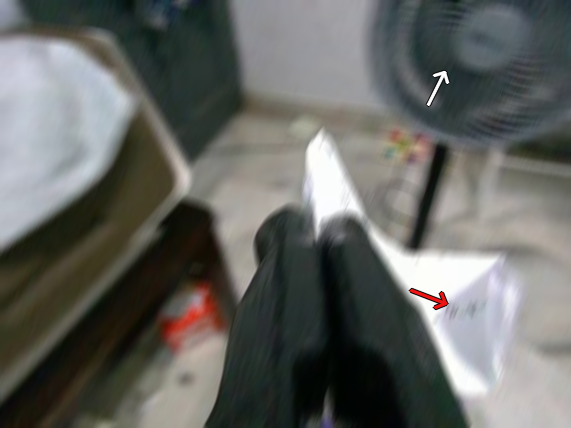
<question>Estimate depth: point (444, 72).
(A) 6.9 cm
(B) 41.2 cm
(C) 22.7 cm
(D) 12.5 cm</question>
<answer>(B) 41.2 cm</answer>
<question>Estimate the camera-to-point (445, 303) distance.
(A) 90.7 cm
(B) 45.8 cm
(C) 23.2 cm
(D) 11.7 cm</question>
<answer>(D) 11.7 cm</answer>
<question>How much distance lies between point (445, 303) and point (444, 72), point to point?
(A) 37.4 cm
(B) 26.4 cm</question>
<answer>(A) 37.4 cm</answer>
